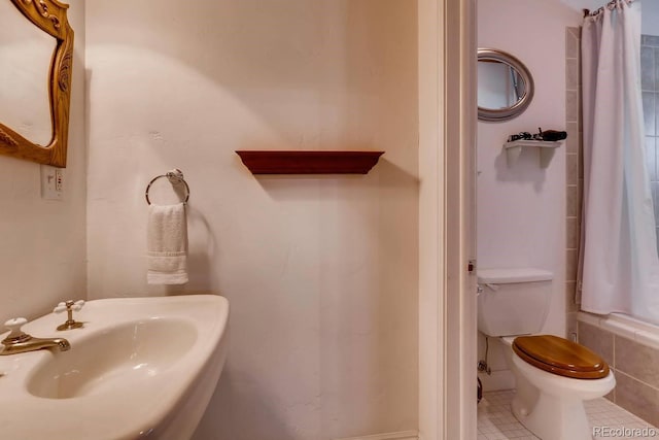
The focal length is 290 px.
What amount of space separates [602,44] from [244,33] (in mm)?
1955

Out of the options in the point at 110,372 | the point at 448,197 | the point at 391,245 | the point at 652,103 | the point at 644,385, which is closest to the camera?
the point at 110,372

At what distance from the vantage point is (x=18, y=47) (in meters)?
0.77

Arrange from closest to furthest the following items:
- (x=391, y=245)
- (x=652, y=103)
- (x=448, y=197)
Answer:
1. (x=448, y=197)
2. (x=391, y=245)
3. (x=652, y=103)

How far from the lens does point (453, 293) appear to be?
1.02 m

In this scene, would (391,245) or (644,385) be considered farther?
(644,385)

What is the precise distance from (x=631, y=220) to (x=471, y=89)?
141cm

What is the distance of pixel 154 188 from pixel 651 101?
290 centimetres

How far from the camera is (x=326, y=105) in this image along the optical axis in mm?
1160

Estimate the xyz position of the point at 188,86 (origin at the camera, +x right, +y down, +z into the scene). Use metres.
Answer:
(-0.53, -0.50, 1.09)

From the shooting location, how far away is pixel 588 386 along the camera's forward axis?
1.16 metres

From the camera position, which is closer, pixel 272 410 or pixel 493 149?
pixel 272 410

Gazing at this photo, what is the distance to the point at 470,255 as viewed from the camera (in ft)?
3.34

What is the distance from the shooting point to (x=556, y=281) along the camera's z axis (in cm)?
176

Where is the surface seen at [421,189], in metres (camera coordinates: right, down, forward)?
(0.38, -0.13, 1.18)

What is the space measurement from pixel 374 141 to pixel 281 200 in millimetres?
447

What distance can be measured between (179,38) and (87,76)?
1.16 ft

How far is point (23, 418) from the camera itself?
15.9 inches

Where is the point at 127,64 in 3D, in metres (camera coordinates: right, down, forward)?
(-0.74, -0.57, 1.06)

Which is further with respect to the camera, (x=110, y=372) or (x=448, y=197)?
(x=448, y=197)

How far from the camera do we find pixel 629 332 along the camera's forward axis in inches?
59.7

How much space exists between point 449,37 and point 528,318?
1.44 metres

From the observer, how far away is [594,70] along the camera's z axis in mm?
1691
